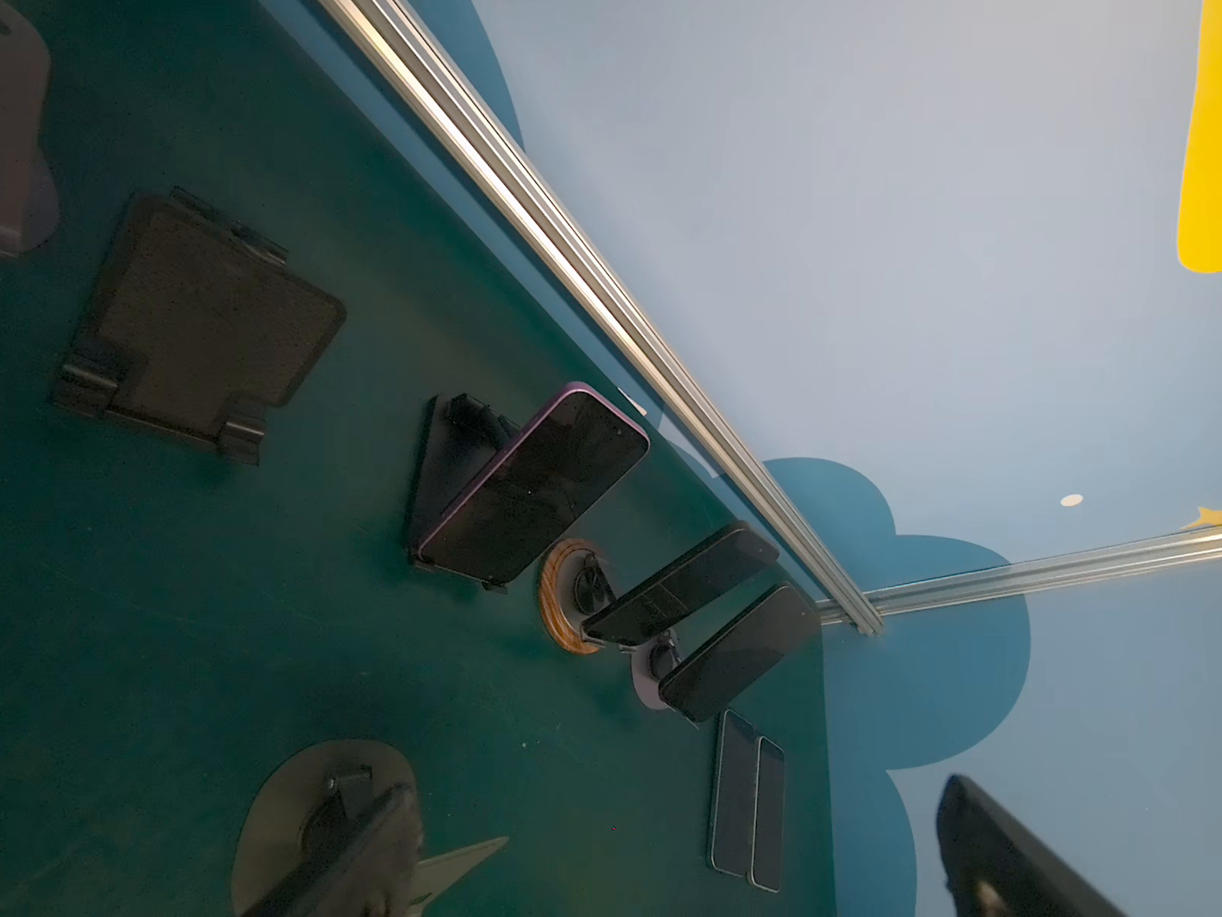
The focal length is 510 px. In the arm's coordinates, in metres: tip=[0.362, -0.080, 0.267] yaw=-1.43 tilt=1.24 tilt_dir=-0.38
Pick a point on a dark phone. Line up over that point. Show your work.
Dark phone: pixel (768, 632)
Going straight down, the gripper lands at: (190, 814)
Error right in the image: about 0.315 m
Error up in the image: about 0.122 m
Image right, in the arm's axes = (cos(yaw), sin(yaw)) = (cos(-1.43), sin(-1.43)) = (0.140, -0.990)
Image up, in the arm's axes = (-sin(yaw), cos(yaw)) = (0.990, 0.140)
Move = error right * image right + error up * image up = 0.315 * (0.140, -0.990) + 0.122 * (0.990, 0.140) = (0.165, -0.295) m
Target = tip + move = (0.362, -0.080) + (0.165, -0.295) = (0.527, -0.375) m
Length of the move = sqrt(0.165^2 + (-0.295)^2) = 0.338 m
Lined up before the move (within 0.02 m)? 0.338 >= 0.02, so no
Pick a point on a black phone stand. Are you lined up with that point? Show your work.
Black phone stand: pixel (468, 431)
Going straight down, the gripper lands at: (190, 814)
Error right in the image: about 0.079 m
Error up in the image: about 0.227 m
Image right, in the arm's axes = (cos(yaw), sin(yaw)) = (cos(-1.43), sin(-1.43)) = (0.140, -0.990)
Image up, in the arm's axes = (-sin(yaw), cos(yaw)) = (0.990, 0.140)
Move = error right * image right + error up * image up = 0.079 * (0.140, -0.990) + 0.227 * (0.990, 0.140) = (0.236, -0.046) m
Target = tip + move = (0.362, -0.080) + (0.236, -0.046) = (0.598, -0.126) m
Length of the move = sqrt(0.236^2 + (-0.046)^2) = 0.240 m
Lined up (within 0.02 m)? 0.240 >= 0.02, so no
